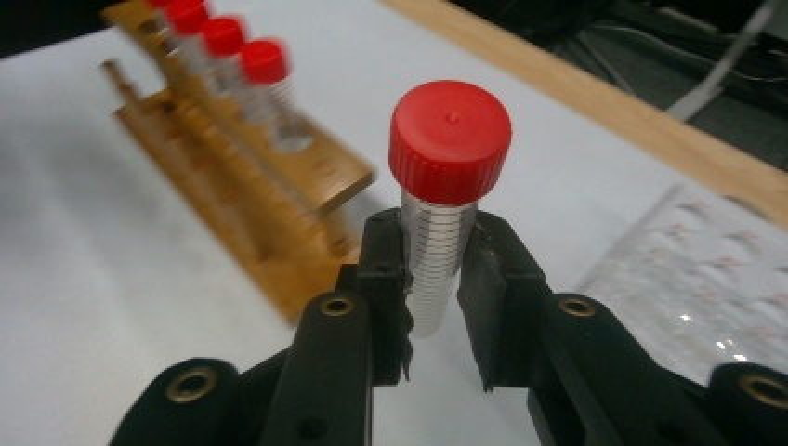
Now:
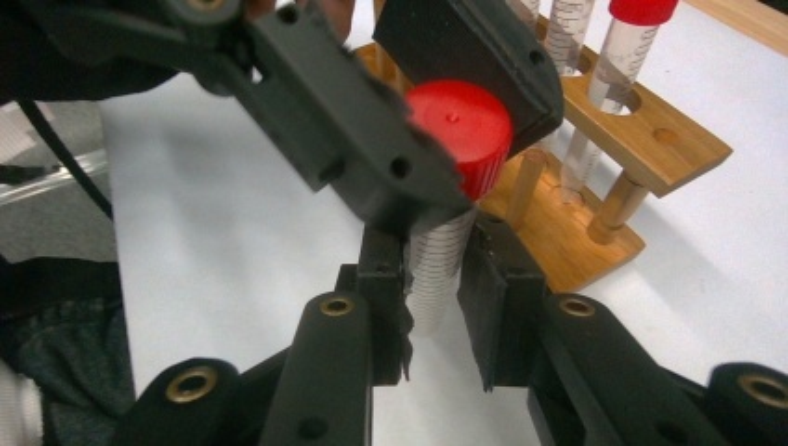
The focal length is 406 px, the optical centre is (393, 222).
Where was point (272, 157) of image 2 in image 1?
[29, 230]
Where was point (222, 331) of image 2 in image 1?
out of view
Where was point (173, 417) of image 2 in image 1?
on the gripper
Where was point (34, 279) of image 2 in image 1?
out of view
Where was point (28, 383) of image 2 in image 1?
out of view
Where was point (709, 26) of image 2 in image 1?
[449, 53]
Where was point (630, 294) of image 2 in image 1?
hidden
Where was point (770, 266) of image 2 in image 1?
hidden
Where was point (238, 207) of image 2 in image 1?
out of view
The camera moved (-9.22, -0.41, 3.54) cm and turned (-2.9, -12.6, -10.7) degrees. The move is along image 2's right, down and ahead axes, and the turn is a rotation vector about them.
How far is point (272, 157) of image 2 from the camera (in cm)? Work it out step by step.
Same point in image 1: (29, 230)
Lens distortion: small
Corrected for the turn = (29, 230) rotated by (2.9, 12.6, 10.7) degrees = (170, 159)
Parallax in x = 170 − 272 = -102 px
Pixels from centre = 170 − 393 = -223 px
Depth = (focal length × move right − pixels from centre × move ahead) / parallax = (406 × (-9.22) − (-223) × 3.54) / (-102) = (-3743.32 − (-789.42)) / (-102) = -2953.9 / (-102) = 29.0 cm
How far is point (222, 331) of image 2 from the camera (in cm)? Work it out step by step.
Same point in image 1: out of view, so can't triangulate
Depth by eye ≈ 21.0 cm
